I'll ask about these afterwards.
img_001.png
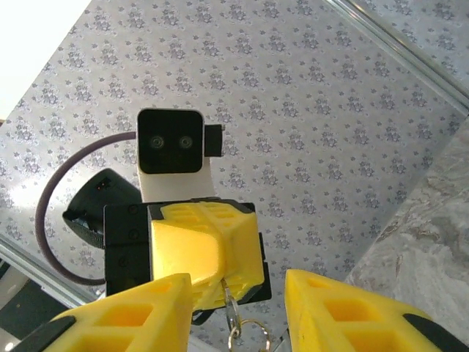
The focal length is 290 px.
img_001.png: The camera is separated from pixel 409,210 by 25.7 in.
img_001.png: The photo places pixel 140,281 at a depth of 6.8 in.
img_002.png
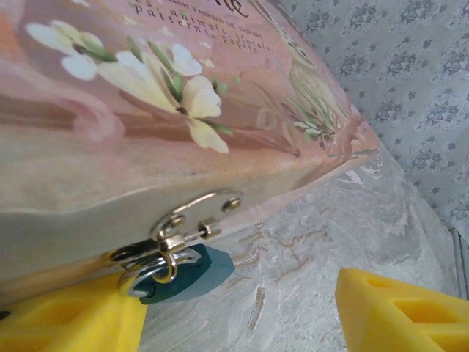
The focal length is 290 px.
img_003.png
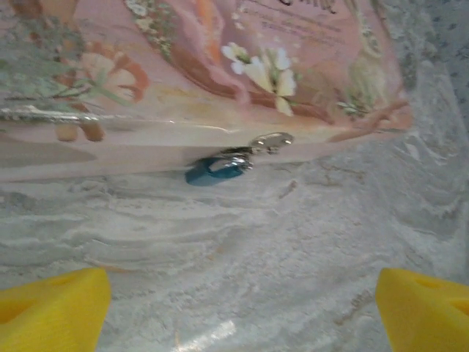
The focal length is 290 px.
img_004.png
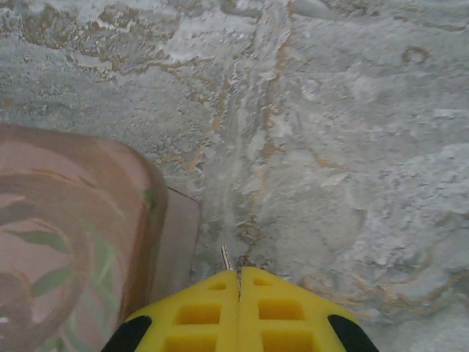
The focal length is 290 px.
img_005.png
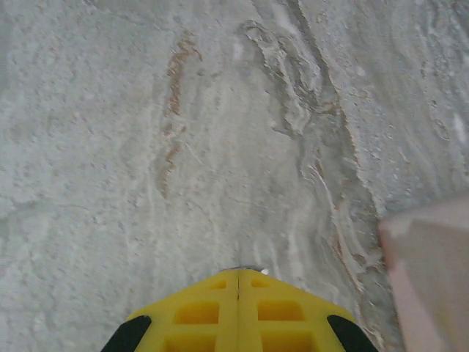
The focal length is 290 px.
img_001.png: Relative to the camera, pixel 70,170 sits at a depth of 29.5 in.
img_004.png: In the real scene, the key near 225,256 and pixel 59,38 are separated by 6.5 in, point to point.
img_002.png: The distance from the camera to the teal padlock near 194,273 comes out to 3.2 in.
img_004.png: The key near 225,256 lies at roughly 5.7 in from the camera.
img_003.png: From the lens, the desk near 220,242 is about 7.3 in away.
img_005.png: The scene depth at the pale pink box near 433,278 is 6.1 in.
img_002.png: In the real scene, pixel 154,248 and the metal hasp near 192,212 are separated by 0.5 in, point to point.
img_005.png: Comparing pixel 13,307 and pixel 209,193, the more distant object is pixel 209,193.
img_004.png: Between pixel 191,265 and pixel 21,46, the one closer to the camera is pixel 191,265.
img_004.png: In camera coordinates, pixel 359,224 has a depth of 5.7 in.
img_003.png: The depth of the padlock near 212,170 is 5.7 in.
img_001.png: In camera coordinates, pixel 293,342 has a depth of 3.3 in.
